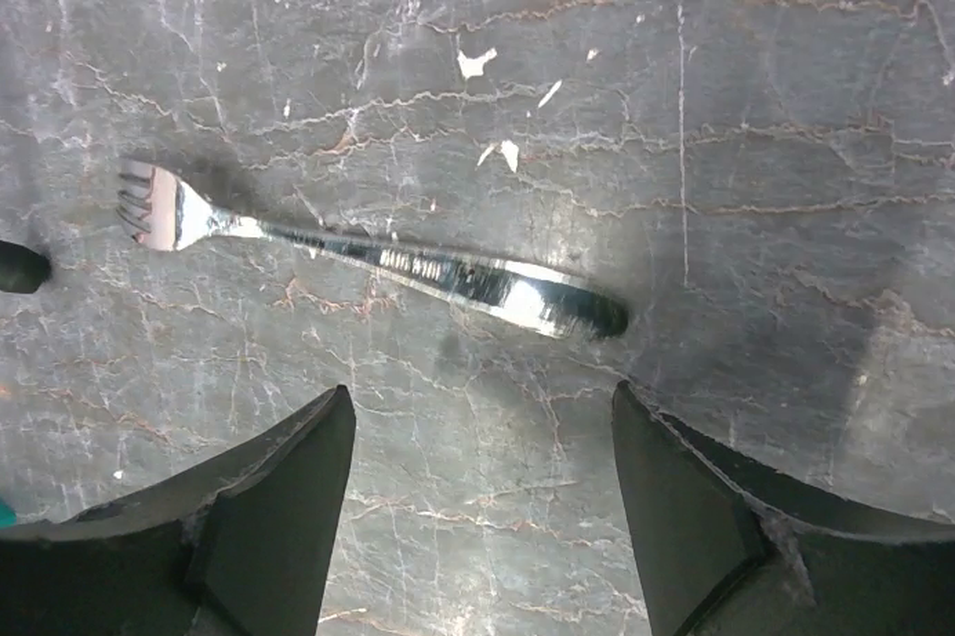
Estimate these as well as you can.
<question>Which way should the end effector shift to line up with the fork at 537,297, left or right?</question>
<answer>right</answer>
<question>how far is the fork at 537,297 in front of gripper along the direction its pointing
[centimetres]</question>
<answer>2.5 centimetres</answer>
